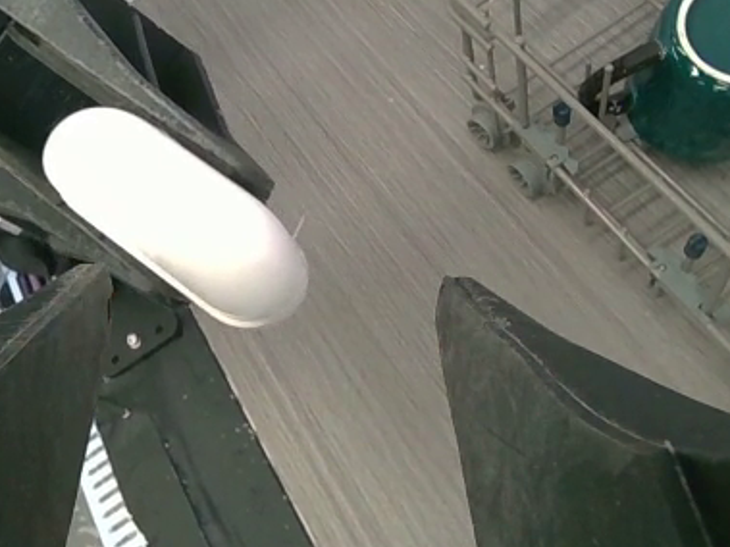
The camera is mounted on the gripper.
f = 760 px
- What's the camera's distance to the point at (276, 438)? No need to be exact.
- Close to 51 cm.
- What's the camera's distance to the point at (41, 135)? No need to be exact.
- Close to 21 cm.
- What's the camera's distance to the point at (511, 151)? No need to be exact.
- Close to 54 cm.
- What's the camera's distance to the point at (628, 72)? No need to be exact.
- Close to 42 cm.
